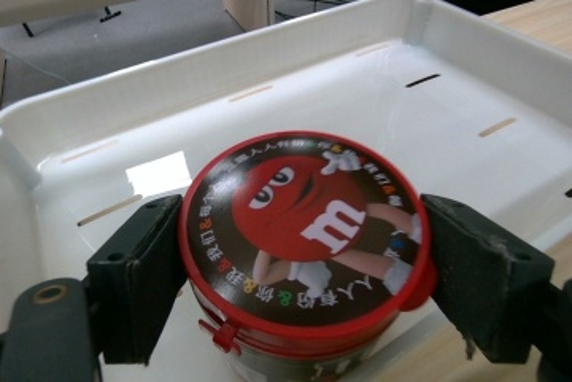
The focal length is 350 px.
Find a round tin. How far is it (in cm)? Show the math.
Position in the image: (305, 236)
Endpoints: (193, 285), (426, 222)
Size in pixels = sqrt((426 - 193)^2 + (285 - 222)^2) = 241 px
Physical size ≈ 5.7 cm
Distance from the camera = focal length * physical size / size in pixels = 350 * 5.7 / 241 = 8.3 cm
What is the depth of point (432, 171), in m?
0.209
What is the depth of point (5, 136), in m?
0.177
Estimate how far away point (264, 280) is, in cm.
7.5
